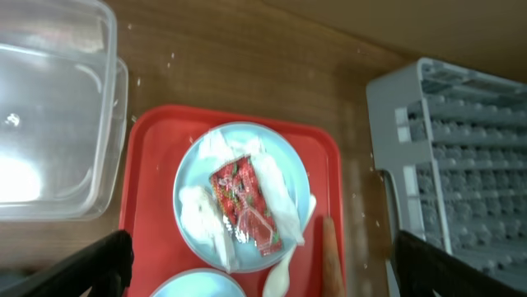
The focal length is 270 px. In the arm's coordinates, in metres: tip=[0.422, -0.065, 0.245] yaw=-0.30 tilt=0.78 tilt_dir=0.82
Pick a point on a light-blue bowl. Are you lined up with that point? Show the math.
Light-blue bowl: pixel (194, 170)
Spot straight below the gripper: (181, 221)
Gap right in the image ≈ 0.012 m
Gap up in the image ≈ 0.060 m
Image right, in the arm's axes = (cos(yaw), sin(yaw)) = (cos(-0.30), sin(-0.30)) = (0.955, -0.296)
Image up, in the arm's axes = (-sin(yaw), cos(yaw)) = (0.296, 0.955)
Move = gap right × image right + gap up × image up = 0.012 × (0.955, -0.296) + 0.060 × (0.296, 0.955) = (0.029, 0.054) m
Goal = tip + move = (0.422, -0.065) + (0.029, 0.054) = (0.451, -0.011) m
Length of the move = √(0.029² + 0.054²) = 0.061 m
Lined up (within 0.02 m)? 0.061 ≥ 0.02, so no
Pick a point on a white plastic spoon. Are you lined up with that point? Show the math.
White plastic spoon: pixel (277, 283)
Spot straight below the gripper: (181, 221)
Gap right in the image ≈ 0.126 m
Gap up in the image ≈ -0.080 m
Image right, in the arm's axes = (cos(yaw), sin(yaw)) = (cos(-0.30), sin(-0.30)) = (0.955, -0.296)
Image up, in the arm's axes = (-sin(yaw), cos(yaw)) = (0.296, 0.955)
Move = gap right × image right + gap up × image up = 0.126 × (0.955, -0.296) + (-0.080) × (0.296, 0.955) = (0.097, -0.114) m
Goal = tip + move = (0.422, -0.065) + (0.097, -0.114) = (0.519, -0.179) m
Length of the move = √(0.097² + (-0.114)²) = 0.150 m
Lined up (within 0.02 m)? 0.150 ≥ 0.02, so no
